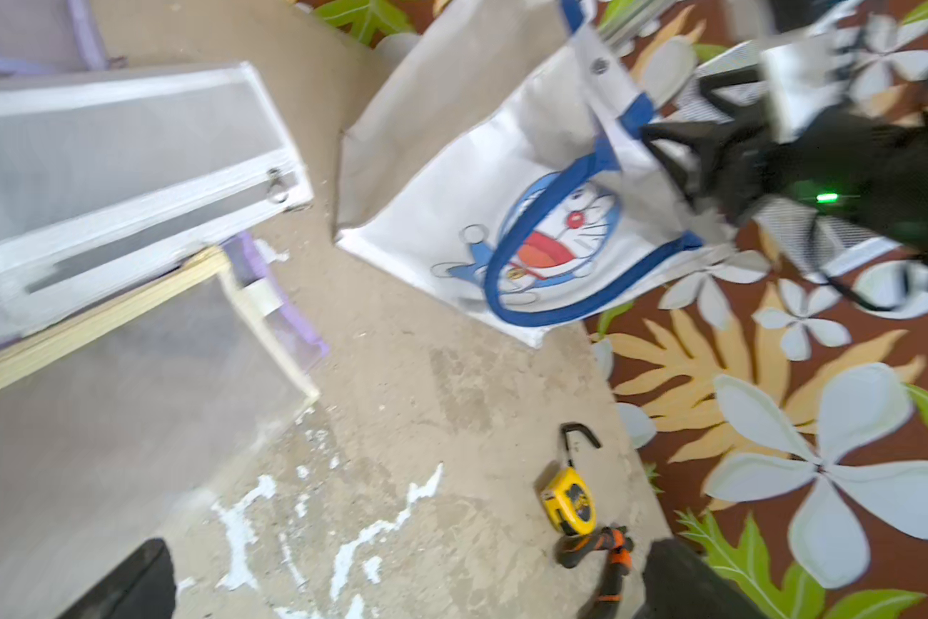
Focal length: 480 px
1. Test: the canvas bag @ 507,200 width greater than 0.74 m? Reply YES or NO.
NO
2. Report the depth value at the canvas bag @ 507,200.
0.401 m
